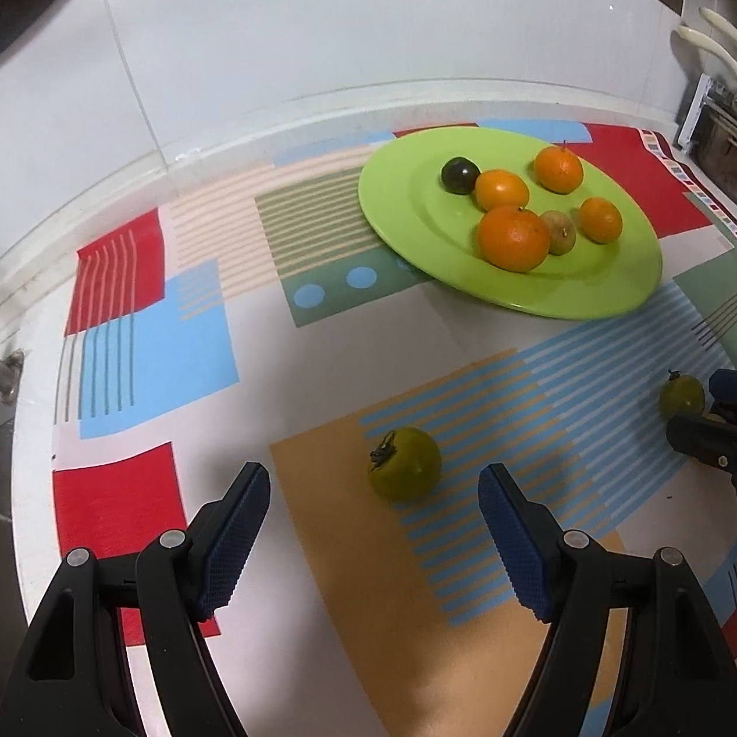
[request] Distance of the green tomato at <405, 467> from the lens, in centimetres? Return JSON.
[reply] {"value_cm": 12.2}
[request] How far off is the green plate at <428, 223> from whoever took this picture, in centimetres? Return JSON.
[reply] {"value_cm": 20.0}
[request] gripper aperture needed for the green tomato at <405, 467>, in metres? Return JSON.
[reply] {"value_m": 0.026}
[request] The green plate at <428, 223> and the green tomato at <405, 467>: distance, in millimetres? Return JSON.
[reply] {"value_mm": 148}
